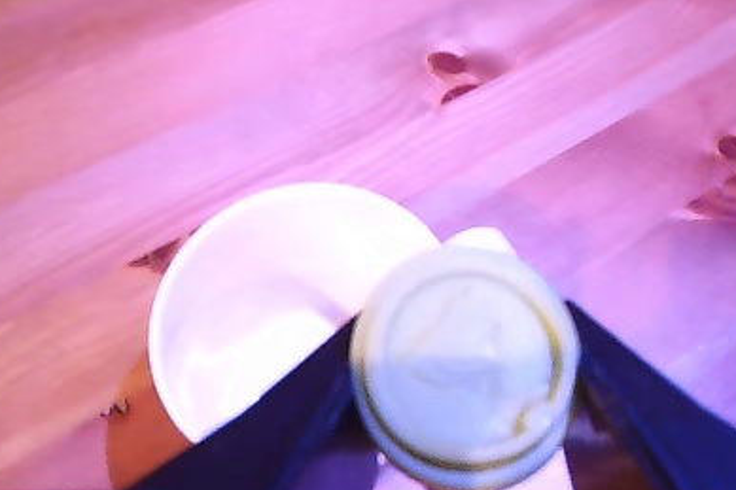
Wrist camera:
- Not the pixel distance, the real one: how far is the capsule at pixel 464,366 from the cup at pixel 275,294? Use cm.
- approximately 19.2 centimetres
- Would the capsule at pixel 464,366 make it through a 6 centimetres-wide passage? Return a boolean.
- true
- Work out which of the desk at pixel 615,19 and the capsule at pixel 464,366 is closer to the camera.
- the capsule
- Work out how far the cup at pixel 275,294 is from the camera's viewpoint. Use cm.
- approximately 28.6 centimetres
